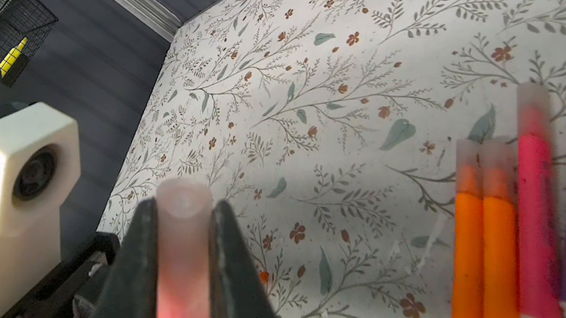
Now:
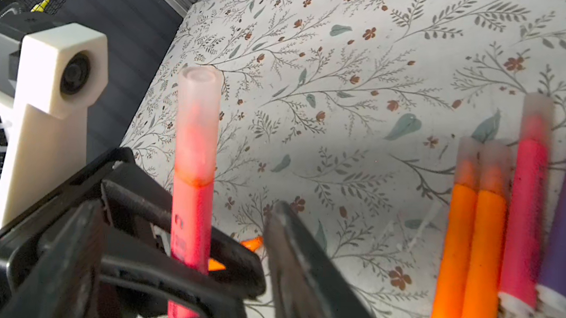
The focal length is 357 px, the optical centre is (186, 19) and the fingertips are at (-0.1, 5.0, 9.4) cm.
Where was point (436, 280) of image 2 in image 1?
[451, 305]
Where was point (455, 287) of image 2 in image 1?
[472, 312]
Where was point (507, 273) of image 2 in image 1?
[526, 290]
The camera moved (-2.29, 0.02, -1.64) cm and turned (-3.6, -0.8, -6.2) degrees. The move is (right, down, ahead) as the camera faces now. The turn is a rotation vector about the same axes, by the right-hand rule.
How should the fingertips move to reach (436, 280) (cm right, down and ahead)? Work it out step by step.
Same point in image 1: (451, 305)
Lens distortion: small, but non-square pixels can throw off triangulation
Depth ≈ 23.1 cm
Right of the camera ≈ 16.3 cm
Down from the camera ≈ 15.9 cm
From the fingertips = (right, down, depth) − fingertips = (16.3, 15.9, 23.1) − (-0.1, 5.0, 9.4) = (16.4, 10.9, 13.7) cm
Between the fingers? no
